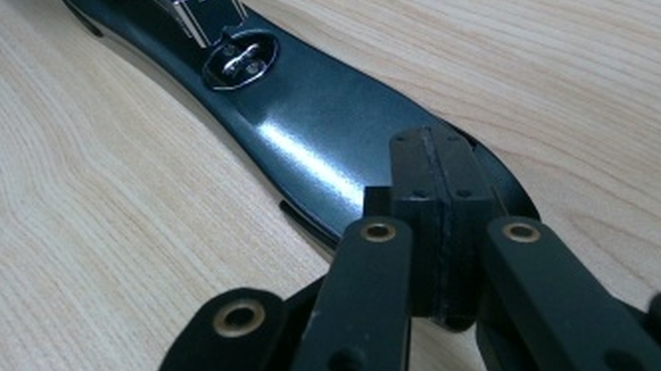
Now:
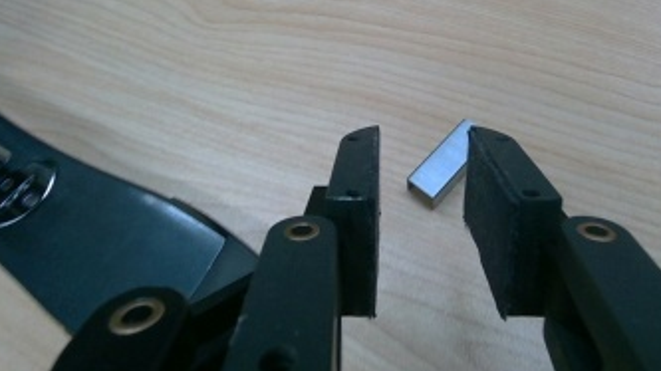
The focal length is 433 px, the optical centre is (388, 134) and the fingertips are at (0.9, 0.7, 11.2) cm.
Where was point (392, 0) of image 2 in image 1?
out of view
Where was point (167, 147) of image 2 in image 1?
[375, 43]
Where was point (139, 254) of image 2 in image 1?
[368, 143]
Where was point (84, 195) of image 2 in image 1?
[307, 74]
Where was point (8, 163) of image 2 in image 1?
[228, 30]
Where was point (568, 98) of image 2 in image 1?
out of view
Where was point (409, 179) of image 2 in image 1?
out of view
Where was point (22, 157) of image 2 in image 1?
[241, 26]
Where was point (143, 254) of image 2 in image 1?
[372, 144]
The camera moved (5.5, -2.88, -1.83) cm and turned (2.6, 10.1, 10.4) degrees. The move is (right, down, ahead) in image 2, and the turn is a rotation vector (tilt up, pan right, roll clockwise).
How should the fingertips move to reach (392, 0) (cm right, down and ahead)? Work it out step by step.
Match in image 1: out of view, so can't triangulate
Depth ≈ 22.4 cm
Right of the camera = (x − centre x) × depth ÷ focal length = (392 − 388) × 22.4 ÷ 433 = 0.2 cm
Down from the camera = (y − centre y) × depth ÷ focal length = (0 − 134) × 22.4 ÷ 433 = -6.9 cm
Offset = (right, down, depth) − fingertips = (0.2, -6.9, 22.4) − (0.9, 0.7, 11.2) = (-0.7, -7.6, 11.2) cm
Would closing now pinch that exact spot? no
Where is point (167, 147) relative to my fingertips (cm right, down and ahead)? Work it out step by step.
Match in image 1: (375, 43)
Lens distortion: small
Corrected for the turn = (375, 43) rotated by (-2.6, -10.1, -10.4) degrees = (283, 72)
Disparity in x = 283 − 167 = 116 px
Pixels from centre = 283 − 388 = -105 px
Depth = (focal length × move right − pixels from centre × move ahead) ÷ disparity = (433 × 5.5 − (-105) × (-1.83)) ÷ 116 = (2381.5 − 192.15) ÷ 116 = 2189.35 ÷ 116 = 18.9 cm
Right of the camera = (x − centre x) × depth ÷ focal length = (167 − 388) × 18.9 ÷ 433 = -9.6 cm
Down from the camera = (y − centre y) × depth ÷ focal length = (147 − 134) × 18.9 ÷ 433 = 0.6 cm
Offset = (right, down, depth) − fingertips = (-9.6, 0.6, 18.9) − (0.9, 0.7, 11.2) = (-10.5, -0.1, 7.7) cm
Would closing now pinch that exact spot? no
